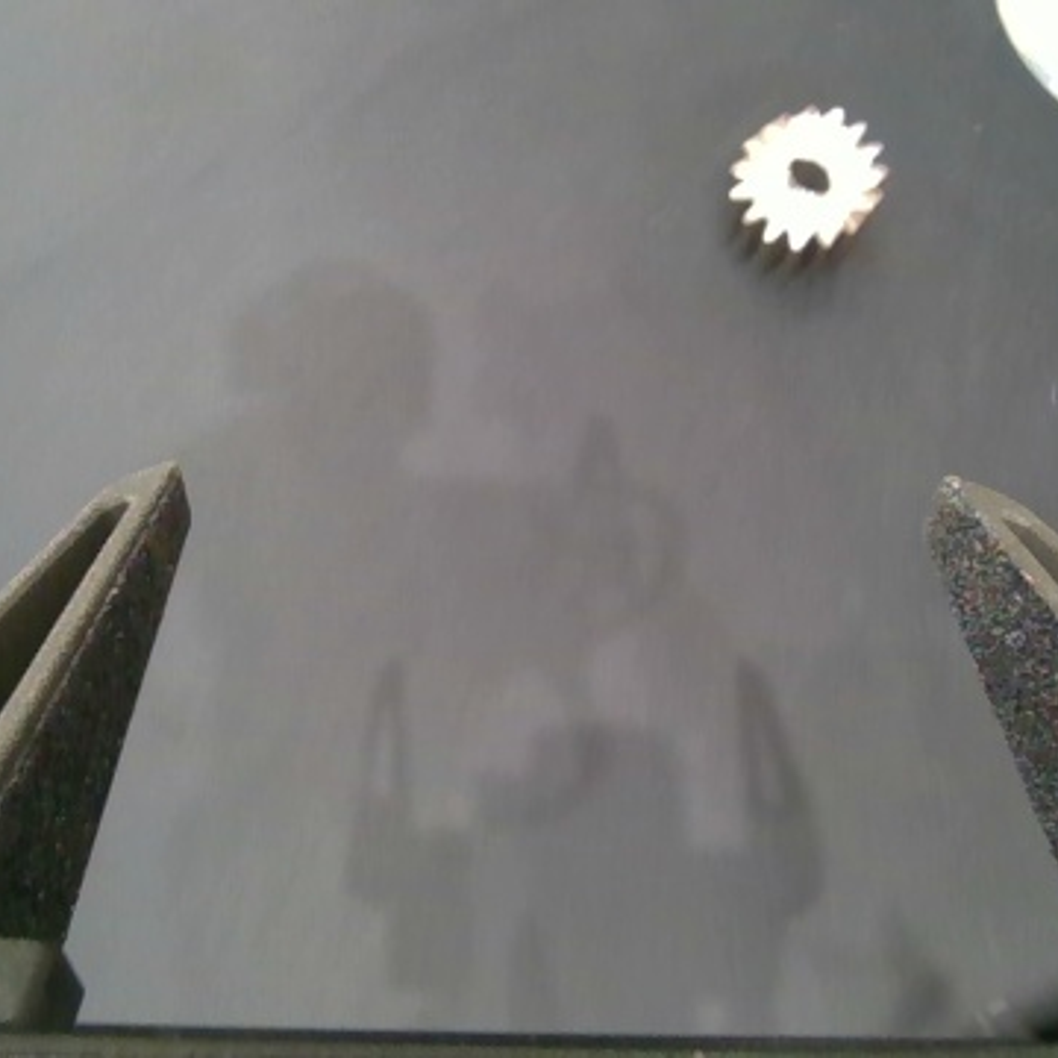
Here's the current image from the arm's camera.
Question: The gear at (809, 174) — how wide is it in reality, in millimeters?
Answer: 44 millimeters

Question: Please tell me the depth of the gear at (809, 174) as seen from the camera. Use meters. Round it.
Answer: 0.29 meters

